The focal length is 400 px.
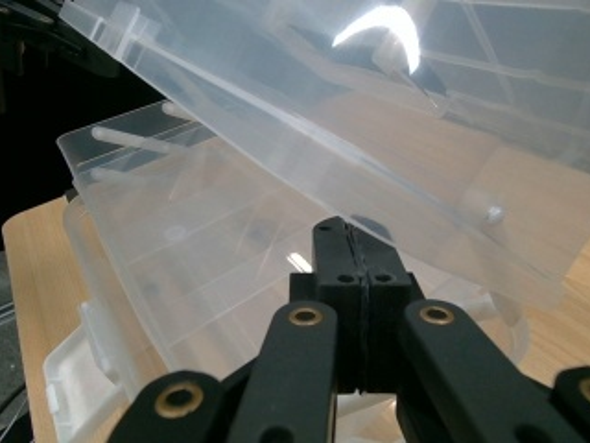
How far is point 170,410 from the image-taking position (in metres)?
0.05

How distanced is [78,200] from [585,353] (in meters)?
0.43

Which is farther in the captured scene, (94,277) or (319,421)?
(94,277)

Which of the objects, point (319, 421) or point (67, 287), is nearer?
point (319, 421)

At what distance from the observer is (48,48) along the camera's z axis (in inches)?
11.11

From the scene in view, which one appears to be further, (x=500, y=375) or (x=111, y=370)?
(x=111, y=370)

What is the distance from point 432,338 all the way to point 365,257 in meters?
0.03

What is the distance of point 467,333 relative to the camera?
0.209 ft

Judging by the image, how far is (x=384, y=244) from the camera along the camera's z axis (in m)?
0.10

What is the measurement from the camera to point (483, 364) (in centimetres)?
5.6

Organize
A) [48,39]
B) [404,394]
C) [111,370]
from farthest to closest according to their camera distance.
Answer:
[48,39]
[111,370]
[404,394]

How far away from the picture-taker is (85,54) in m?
0.29

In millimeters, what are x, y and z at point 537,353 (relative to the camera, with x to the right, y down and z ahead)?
(183, 100, 293)

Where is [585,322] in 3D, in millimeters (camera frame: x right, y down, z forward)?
(232, 80, 307)

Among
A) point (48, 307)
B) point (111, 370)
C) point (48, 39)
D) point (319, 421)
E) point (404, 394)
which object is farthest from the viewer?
point (48, 307)

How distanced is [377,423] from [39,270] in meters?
0.38

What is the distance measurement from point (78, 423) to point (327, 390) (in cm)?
22.6

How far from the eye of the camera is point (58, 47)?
28.2 centimetres

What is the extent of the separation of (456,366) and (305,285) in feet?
0.13

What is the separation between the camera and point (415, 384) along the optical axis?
0.07 metres

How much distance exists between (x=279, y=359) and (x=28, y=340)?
15.67 inches

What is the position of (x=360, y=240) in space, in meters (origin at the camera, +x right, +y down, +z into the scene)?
(0.017, 0.005, 0.100)

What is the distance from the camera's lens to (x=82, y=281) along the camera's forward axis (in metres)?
0.42
